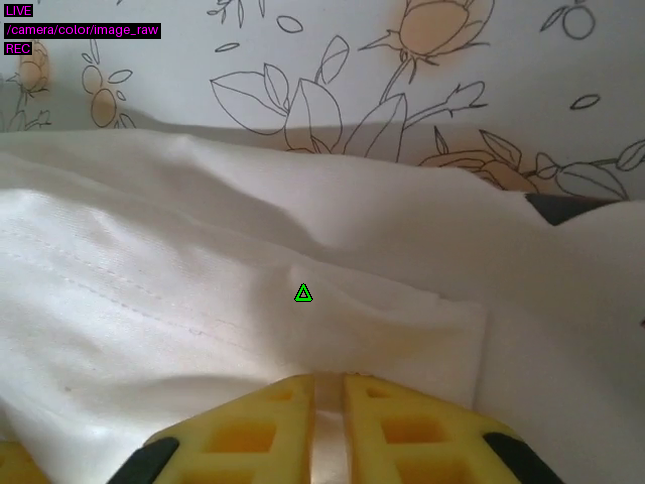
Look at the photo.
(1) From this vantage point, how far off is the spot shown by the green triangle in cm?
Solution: About 9.3 centimeters
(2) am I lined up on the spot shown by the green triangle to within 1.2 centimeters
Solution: No
